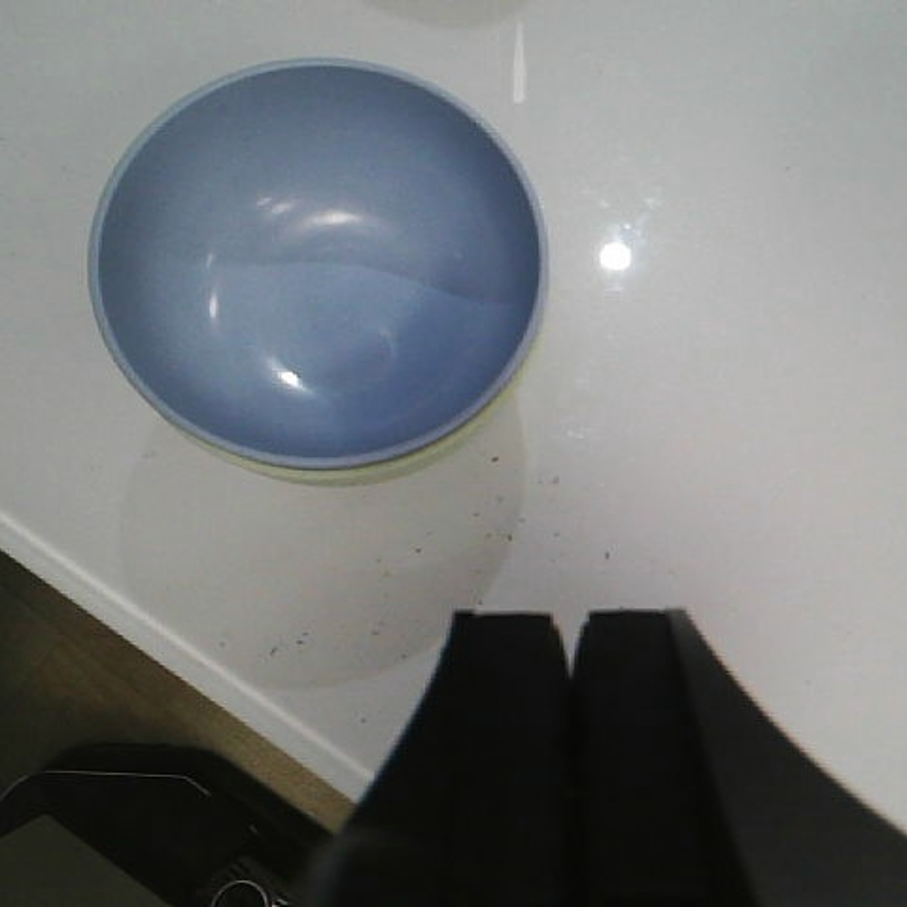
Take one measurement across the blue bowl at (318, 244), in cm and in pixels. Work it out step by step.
True span ≈ 13.3 cm
Edge pixels: (91, 265), (543, 265)
Span in pixels = 543 − 91 = 452 px
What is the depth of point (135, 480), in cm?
33.0
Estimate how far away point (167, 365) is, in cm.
29.1
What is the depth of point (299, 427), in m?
0.318
